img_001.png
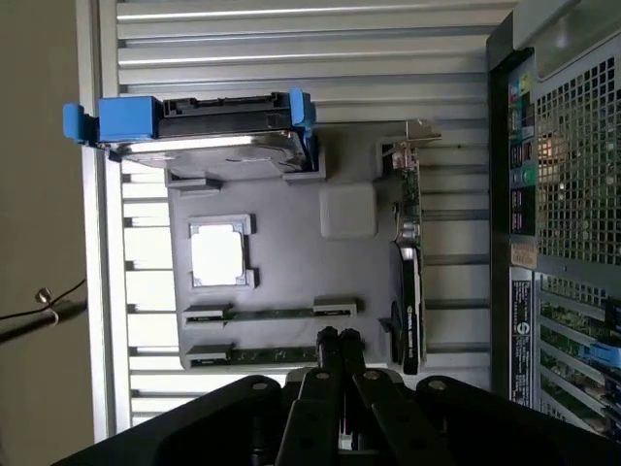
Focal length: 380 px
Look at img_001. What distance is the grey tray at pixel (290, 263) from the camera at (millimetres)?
331
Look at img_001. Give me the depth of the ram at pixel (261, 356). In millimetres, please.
322
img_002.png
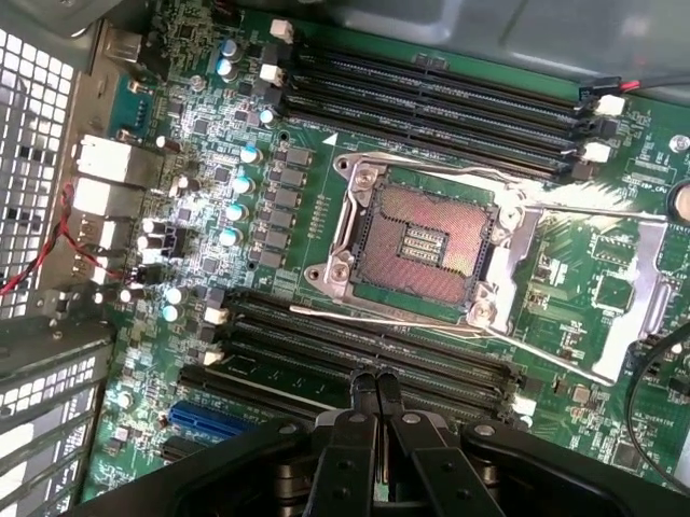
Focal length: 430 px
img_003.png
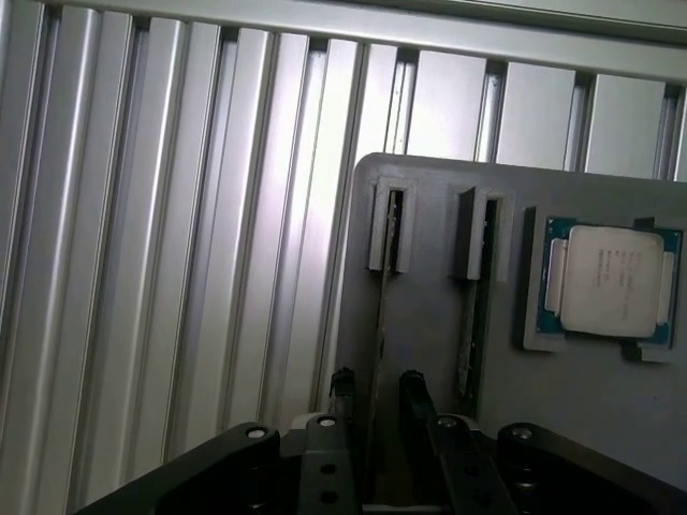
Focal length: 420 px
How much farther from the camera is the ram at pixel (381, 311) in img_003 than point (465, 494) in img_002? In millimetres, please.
85
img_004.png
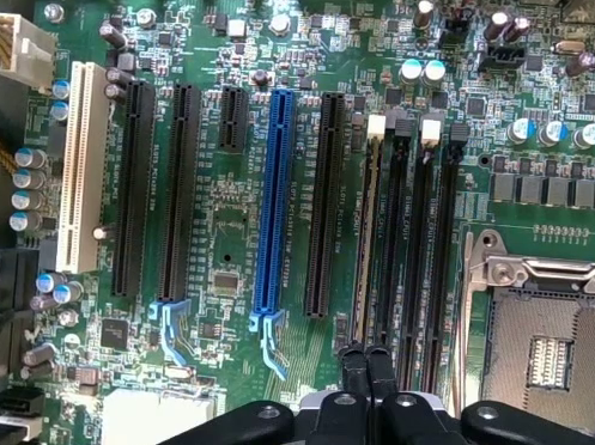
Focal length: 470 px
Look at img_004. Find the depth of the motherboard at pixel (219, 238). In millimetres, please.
202
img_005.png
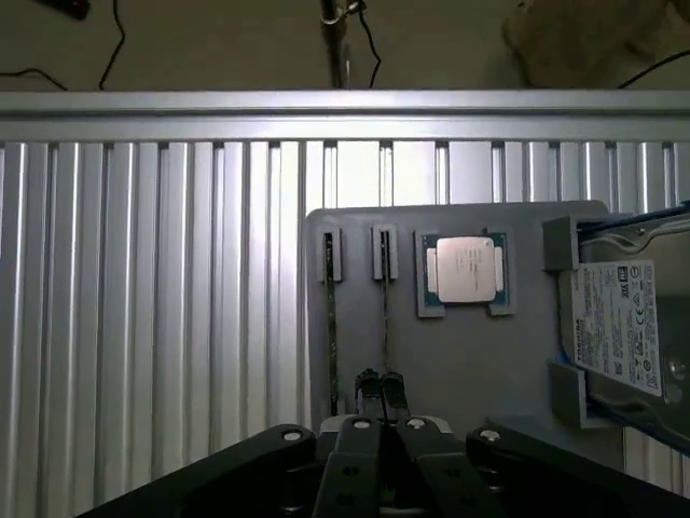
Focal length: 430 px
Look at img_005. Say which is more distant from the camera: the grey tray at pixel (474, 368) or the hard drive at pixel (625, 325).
grey tray
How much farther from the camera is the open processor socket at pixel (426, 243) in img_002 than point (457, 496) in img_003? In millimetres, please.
129
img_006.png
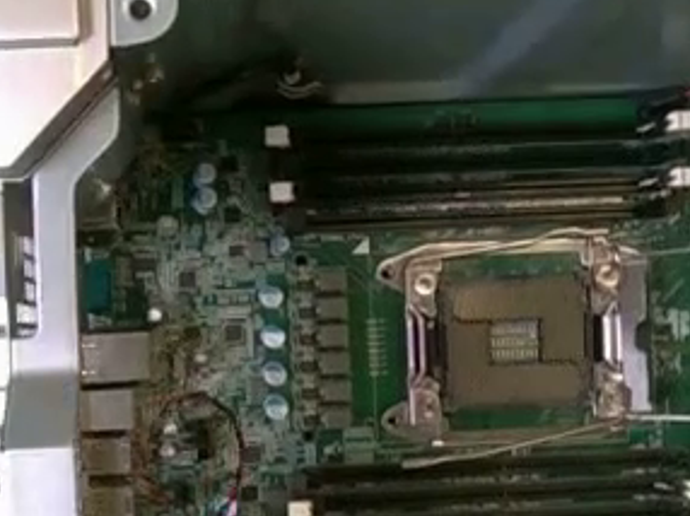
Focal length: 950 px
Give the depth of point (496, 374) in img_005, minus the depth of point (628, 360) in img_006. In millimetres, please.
-87
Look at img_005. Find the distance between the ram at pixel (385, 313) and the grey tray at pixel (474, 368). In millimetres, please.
71
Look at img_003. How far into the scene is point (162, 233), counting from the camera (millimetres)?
188
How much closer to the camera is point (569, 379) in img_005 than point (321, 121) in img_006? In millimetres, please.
112
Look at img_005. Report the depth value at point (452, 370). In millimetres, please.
284
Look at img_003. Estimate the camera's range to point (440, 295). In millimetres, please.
177
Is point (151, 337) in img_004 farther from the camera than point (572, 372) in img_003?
yes
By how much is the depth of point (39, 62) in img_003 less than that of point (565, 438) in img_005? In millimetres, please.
92
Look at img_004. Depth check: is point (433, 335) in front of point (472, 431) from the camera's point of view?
no
